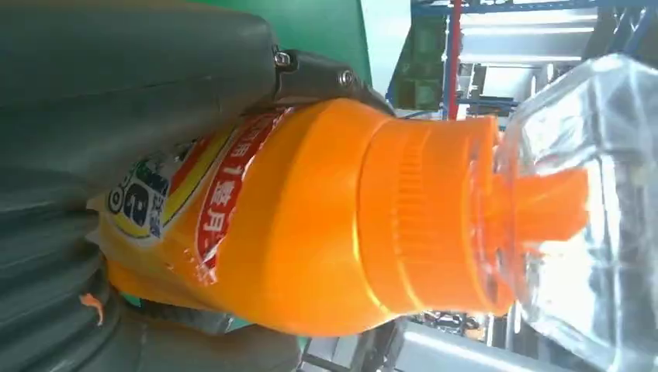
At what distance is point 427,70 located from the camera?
2612mm

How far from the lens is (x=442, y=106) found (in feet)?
9.26
